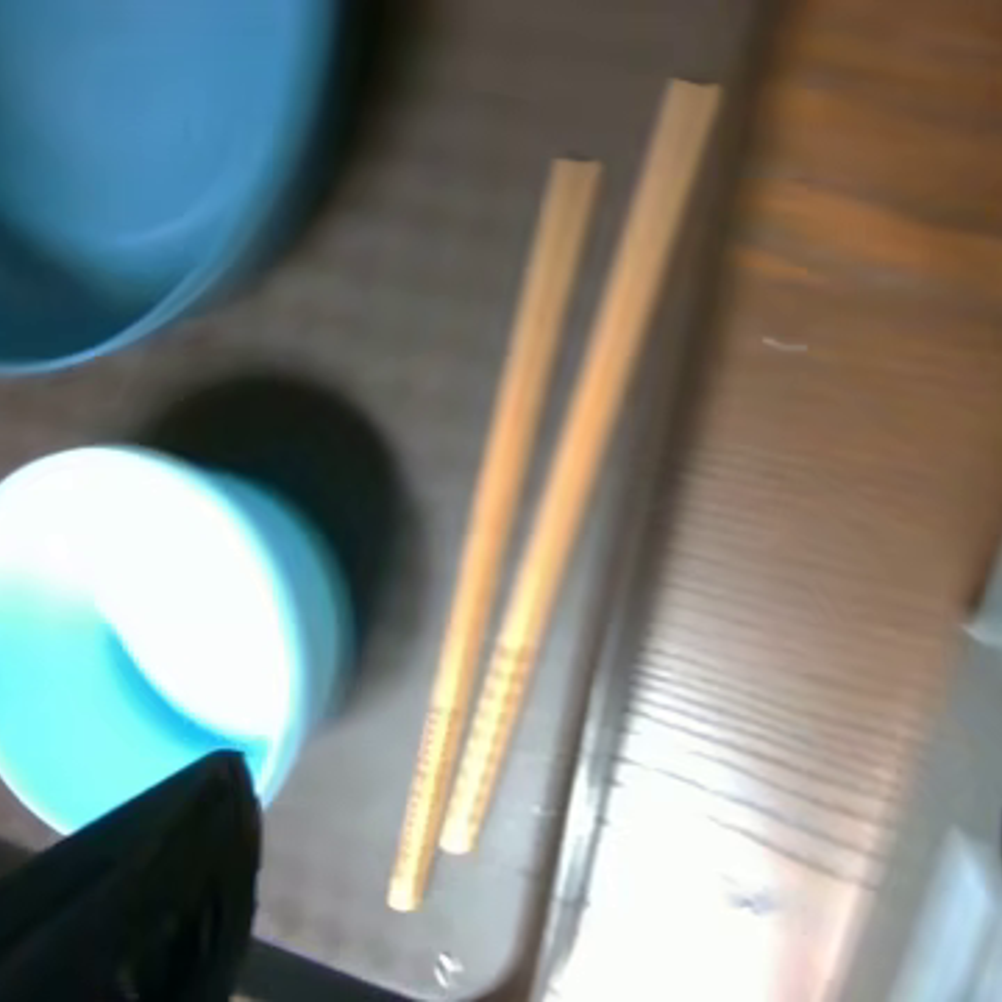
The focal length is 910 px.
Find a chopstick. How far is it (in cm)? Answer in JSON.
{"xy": [688, 109], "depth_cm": 24.5}
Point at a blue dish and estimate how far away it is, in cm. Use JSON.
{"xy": [26, 162], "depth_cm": 29.5}
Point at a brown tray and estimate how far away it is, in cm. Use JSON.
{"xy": [315, 388], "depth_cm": 28.2}
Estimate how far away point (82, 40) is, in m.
0.28
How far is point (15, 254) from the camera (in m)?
0.30
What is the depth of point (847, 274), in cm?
24.4
